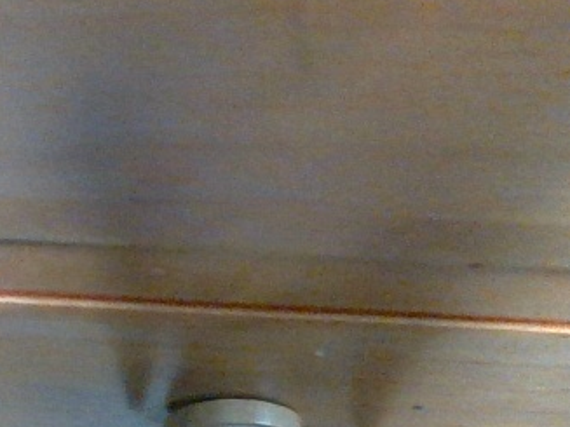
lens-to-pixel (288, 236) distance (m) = 0.062
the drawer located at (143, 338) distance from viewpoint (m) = 0.075
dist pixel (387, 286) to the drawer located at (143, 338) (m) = 0.027
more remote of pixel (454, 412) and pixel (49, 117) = pixel (454, 412)
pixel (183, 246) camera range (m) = 0.062
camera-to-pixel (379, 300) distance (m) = 0.069
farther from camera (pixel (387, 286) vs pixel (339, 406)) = pixel (339, 406)
